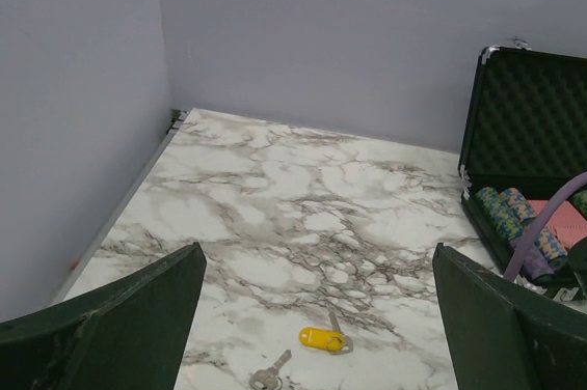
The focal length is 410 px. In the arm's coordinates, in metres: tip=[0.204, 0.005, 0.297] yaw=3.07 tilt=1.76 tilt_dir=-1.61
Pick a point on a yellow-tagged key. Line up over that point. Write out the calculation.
Yellow-tagged key: pixel (322, 339)
Where the gripper would land: below the picture
Error right in the picture ≈ 0.038 m
Error up in the picture ≈ 0.143 m
Picture right, in the arm's axes = (cos(yaw), sin(yaw)) = (cos(3.07), sin(3.07)) = (-0.997, 0.072)
Picture up, in the arm's axes = (-sin(yaw), cos(yaw)) = (-0.072, -0.997)
Move = error right × picture right + error up × picture up = 0.038 × (-0.997, 0.072) + 0.143 × (-0.072, -0.997) = (-0.048, -0.140) m
Goal = tip + move = (0.204, 0.005) + (-0.048, -0.140) = (0.156, -0.135) m
Distance to move = √((-0.048)² + (-0.140)²) = 0.148 m
Lined up before the move (within 0.02 m)? 0.148 ≥ 0.02, so no
